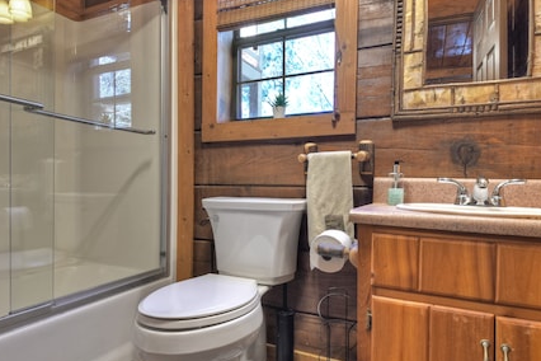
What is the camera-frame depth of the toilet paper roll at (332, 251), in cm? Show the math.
Edges: (331, 229), (331, 273)
True span across the line of sight ≈ 15.1 cm
Apparent span = 273 - 229 = 44 px
Focal length ≈ 340 px
Distance from the camera = focal length * true span / apparent span = 340 * 15.1 / 44 = 116.7 cm
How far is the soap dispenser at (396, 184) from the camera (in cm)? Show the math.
Edges: (396, 160), (396, 205)
True span across the line of sight ≈ 16.9 cm
Apparent span = 205 - 160 = 45 px
Distance from the camera = focal length * true span / apparent span = 340 * 16.9 / 45 = 127.7 cm
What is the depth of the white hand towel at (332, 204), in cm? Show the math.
Edges: (308, 154), (312, 246)
True span across the line of sight ≈ 36.6 cm
Apparent span = sqrt((312 - 308)^2 + (246 - 154)^2) = 92 px
Distance from the camera = focal length * true span / apparent span = 340 * 36.6 / 92 = 135.3 cm
